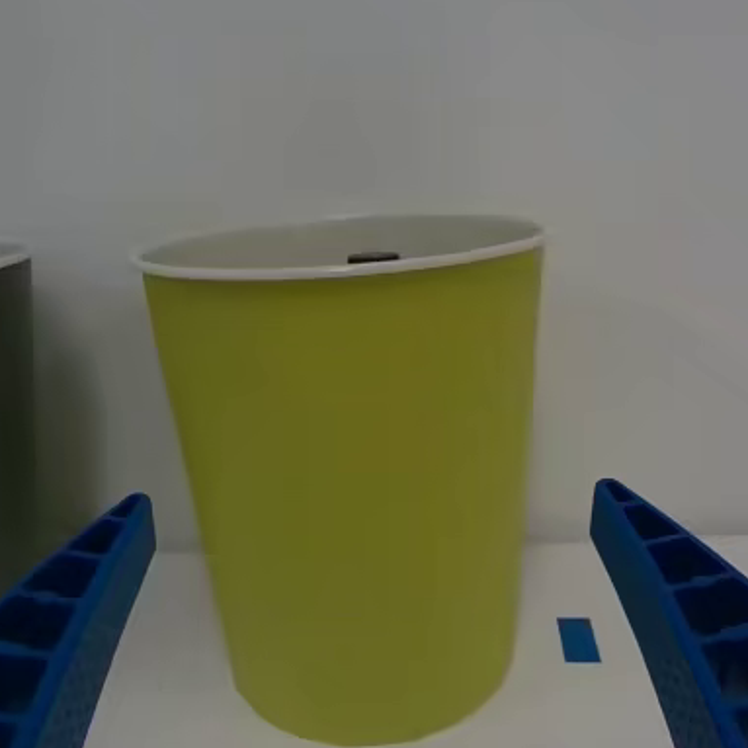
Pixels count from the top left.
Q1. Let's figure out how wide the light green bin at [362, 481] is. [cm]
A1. 16.4 cm

